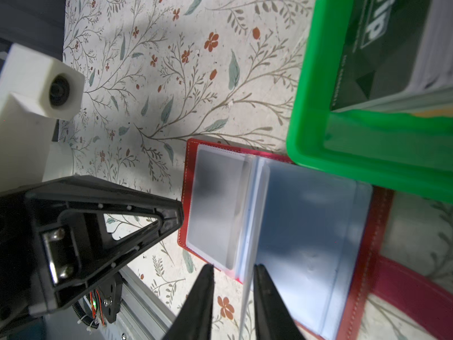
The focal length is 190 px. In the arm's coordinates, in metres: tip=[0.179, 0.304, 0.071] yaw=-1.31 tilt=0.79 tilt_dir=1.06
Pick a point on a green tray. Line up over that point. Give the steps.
Green tray: at (448, 159)
Going straight down, the gripper lands at: (274, 244)
Offset right in the picture ≈ 0.088 m
Offset up in the picture ≈ 0.052 m
Picture right, in the arm's axes = (cos(yaw), sin(yaw)) = (cos(-1.31), sin(-1.31)) = (0.258, -0.966)
Picture up, in the arm's axes = (-sin(yaw), cos(yaw)) = (0.966, 0.258)
Move = offset right × picture right + offset up × picture up = 0.088 × (0.258, -0.966) + 0.052 × (0.966, 0.258) = (0.073, -0.072) m
Target = tip + move = (0.179, 0.304) + (0.073, -0.072) = (0.252, 0.232) m
Length of the move = √(0.073² + (-0.072)²) = 0.103 m
Already lined up (within 0.02 m)? 0.103 ≥ 0.02, so no
